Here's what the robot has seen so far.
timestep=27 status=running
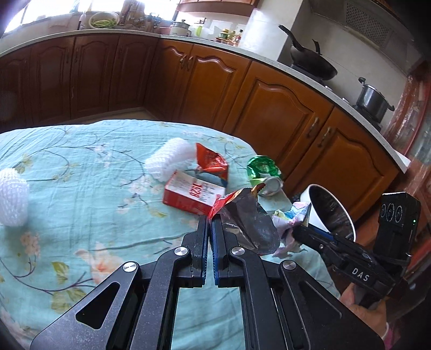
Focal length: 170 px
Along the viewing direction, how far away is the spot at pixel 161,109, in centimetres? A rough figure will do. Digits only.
122
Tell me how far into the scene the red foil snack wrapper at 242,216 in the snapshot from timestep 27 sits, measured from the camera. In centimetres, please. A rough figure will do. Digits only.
14
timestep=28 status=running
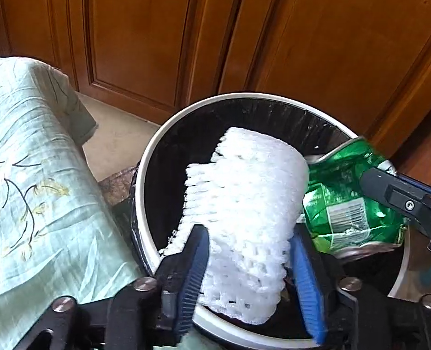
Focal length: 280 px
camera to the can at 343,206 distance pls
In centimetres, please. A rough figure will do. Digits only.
16
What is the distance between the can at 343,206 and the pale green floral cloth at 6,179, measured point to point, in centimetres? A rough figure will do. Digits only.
24
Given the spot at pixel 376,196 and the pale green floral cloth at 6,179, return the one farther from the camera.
pale green floral cloth at 6,179
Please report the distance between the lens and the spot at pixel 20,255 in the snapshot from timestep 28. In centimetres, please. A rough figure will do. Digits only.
14
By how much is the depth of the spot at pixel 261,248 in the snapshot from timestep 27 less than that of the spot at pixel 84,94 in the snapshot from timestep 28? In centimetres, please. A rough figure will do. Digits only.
67
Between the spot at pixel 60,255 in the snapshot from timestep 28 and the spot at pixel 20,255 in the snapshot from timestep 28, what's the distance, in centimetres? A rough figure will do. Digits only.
3
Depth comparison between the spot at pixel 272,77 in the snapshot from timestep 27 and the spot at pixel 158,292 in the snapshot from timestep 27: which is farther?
spot at pixel 272,77 in the snapshot from timestep 27
